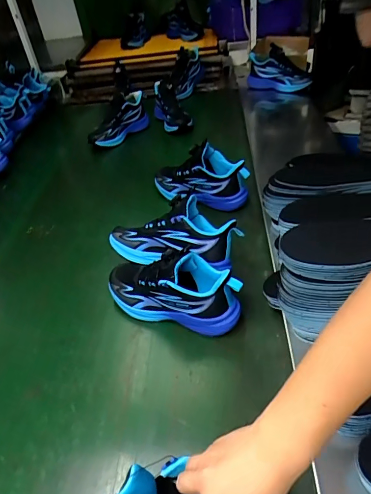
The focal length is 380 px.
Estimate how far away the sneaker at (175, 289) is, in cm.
64.6
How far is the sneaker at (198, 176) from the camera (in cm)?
87.4
